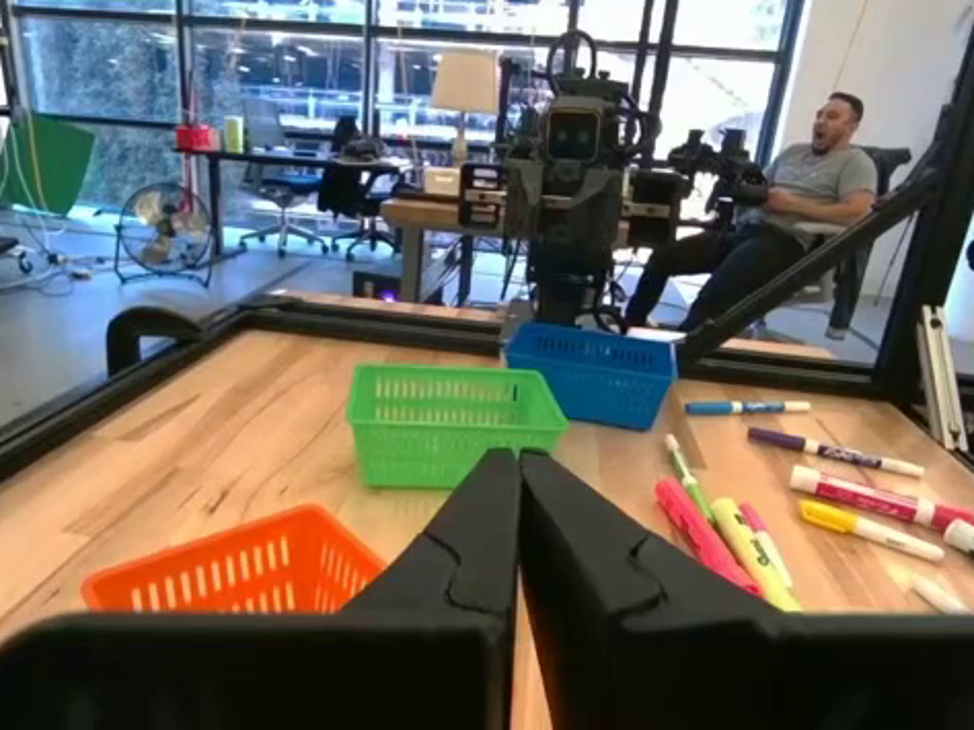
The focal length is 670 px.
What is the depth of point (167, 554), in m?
0.296
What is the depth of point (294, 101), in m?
4.293
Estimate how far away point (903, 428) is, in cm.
63.9
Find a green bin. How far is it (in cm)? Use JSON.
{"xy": [434, 397], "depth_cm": 56.2}
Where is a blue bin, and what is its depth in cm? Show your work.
Pixel: (611, 373)
Opposite edges: (508, 363), (666, 388)
Apparent span = √((666 - 508)² + (388 - 363)²) = 160 px
True span ≈ 13.8 cm
Distance from the camera = focal length · true span / apparent span = 670 · 13.8 / 160 = 57.8 cm
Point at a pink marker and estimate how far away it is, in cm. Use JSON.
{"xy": [903, 506], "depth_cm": 47.1}
